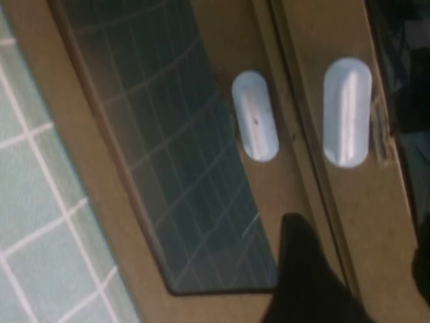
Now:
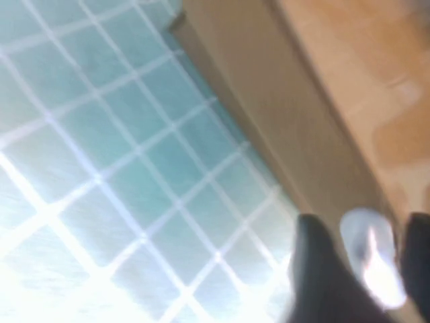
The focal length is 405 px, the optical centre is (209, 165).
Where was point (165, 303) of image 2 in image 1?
out of view
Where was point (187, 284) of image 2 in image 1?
out of view
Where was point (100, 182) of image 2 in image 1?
out of view
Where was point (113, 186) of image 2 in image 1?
out of view
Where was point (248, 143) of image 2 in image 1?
[53, 125]
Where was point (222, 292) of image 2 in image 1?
out of view
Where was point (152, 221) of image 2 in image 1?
out of view
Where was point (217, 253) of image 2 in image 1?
out of view
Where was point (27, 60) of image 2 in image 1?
out of view
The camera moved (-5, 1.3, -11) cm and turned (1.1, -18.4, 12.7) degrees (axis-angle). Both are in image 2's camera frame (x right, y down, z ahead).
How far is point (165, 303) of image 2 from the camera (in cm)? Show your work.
Same point in image 1: out of view, so can't triangulate
Estimated depth ≈ 27.9 cm
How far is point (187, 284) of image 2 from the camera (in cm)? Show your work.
Same point in image 1: out of view, so can't triangulate
Estimated depth ≈ 29.3 cm
